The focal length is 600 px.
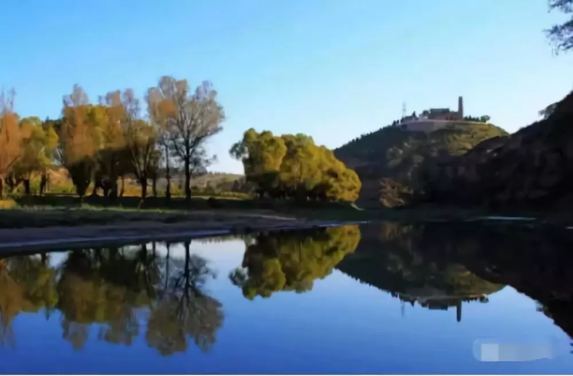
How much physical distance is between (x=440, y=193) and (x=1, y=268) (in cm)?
6184

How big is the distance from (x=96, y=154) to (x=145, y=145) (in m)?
4.38

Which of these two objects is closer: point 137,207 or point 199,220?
point 199,220

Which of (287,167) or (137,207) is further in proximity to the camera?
(287,167)

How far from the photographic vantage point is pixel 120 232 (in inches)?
1146

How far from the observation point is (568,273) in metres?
16.5

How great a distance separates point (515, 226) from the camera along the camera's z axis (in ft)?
147

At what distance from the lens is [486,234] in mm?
36031

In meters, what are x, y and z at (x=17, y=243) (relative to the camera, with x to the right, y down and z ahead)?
(-10.77, 2.21, 23.98)

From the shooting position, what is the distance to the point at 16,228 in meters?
27.5

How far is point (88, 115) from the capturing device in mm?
54938

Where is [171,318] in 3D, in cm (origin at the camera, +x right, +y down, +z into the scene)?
(-196, 223, 1020)

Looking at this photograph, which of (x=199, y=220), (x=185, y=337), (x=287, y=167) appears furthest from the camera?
(x=287, y=167)

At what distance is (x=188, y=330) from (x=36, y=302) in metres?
4.32

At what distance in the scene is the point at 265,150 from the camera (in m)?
61.9

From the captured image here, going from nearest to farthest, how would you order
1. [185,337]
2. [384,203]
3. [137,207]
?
1. [185,337]
2. [137,207]
3. [384,203]

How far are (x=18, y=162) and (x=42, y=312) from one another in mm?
46707

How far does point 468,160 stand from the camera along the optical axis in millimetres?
76125

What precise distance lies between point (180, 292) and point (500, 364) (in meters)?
7.91

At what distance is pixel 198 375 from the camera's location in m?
6.81

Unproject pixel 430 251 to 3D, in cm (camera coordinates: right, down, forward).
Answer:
(595, 264, 2473)

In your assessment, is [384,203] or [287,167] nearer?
[287,167]

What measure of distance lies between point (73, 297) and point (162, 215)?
25.8m
